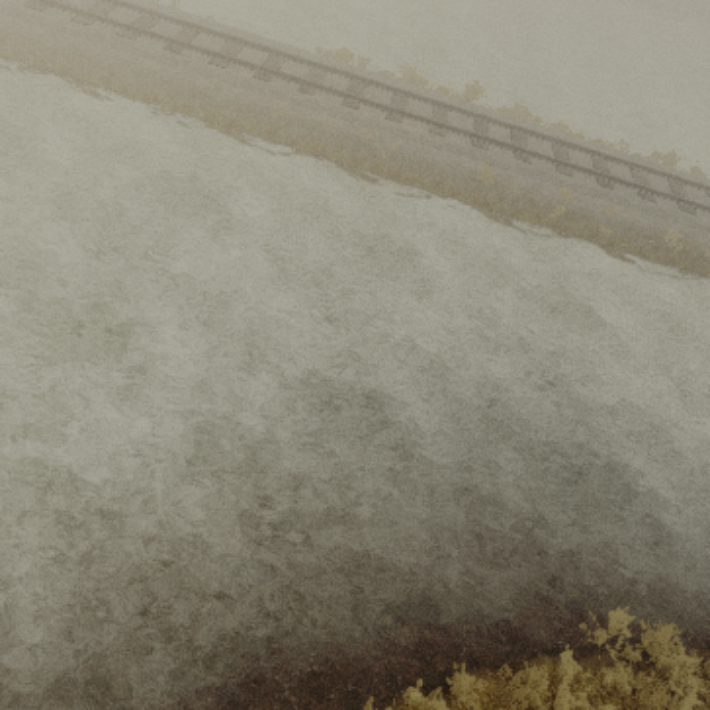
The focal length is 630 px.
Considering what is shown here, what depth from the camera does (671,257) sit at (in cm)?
1861

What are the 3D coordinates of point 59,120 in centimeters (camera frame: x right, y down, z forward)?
(-790, -633, 1651)

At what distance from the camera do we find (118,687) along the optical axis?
329 inches

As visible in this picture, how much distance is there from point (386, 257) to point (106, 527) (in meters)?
9.09

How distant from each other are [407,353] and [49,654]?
8215 millimetres

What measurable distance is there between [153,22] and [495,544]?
1861cm

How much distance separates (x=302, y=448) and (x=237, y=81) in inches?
492

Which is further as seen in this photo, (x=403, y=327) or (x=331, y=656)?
(x=403, y=327)

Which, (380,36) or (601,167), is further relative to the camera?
(380,36)

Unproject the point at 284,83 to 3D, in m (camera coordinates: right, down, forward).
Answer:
(-2.19, -8.52, 18.96)

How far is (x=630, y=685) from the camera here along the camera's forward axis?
383 inches

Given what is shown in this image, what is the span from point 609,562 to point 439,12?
27.9 metres

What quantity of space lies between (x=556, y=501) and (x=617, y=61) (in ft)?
94.0

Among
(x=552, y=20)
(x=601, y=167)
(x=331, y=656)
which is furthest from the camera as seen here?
(x=552, y=20)

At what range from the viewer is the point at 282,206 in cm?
1618

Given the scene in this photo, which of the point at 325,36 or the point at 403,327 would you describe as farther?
the point at 325,36

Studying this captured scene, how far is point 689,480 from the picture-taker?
1308cm

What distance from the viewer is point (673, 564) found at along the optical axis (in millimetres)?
11563

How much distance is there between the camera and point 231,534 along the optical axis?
32.9 feet

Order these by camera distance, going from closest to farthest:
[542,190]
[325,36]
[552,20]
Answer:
1. [542,190]
2. [325,36]
3. [552,20]

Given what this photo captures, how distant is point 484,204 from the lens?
18.2 metres
